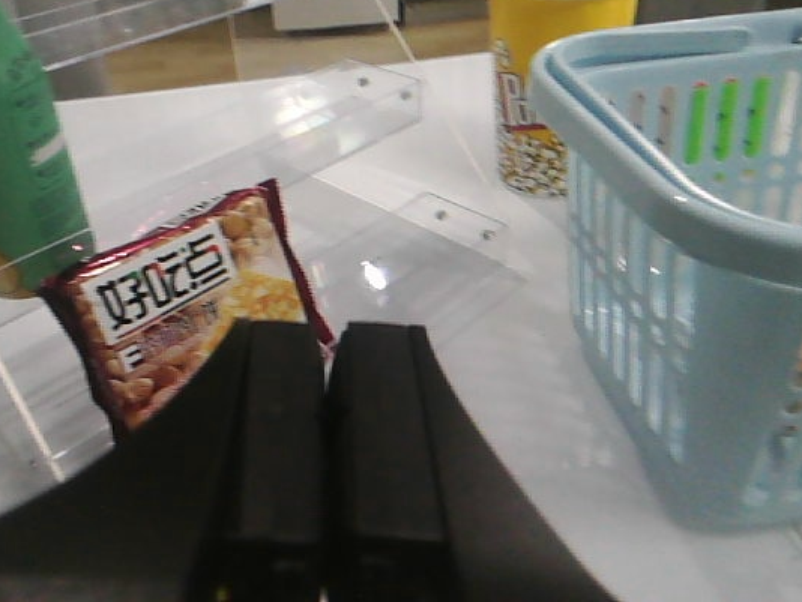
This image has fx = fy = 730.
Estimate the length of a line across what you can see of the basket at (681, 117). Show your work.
Real span ≈ 26.0 cm
Edge pixels: (669, 24), (669, 506)
Span in pixels = 506 - 24 = 482 px
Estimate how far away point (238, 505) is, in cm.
7.5
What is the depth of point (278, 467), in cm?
8.1
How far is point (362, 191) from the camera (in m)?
0.668
